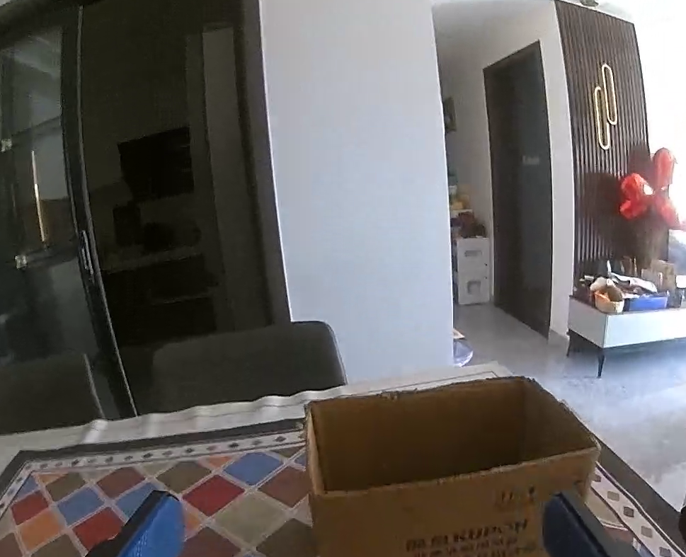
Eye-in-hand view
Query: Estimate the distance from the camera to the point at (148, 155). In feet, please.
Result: 5.2 feet
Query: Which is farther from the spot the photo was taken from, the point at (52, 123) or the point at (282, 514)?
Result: the point at (52, 123)
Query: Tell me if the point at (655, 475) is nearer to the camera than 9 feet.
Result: yes
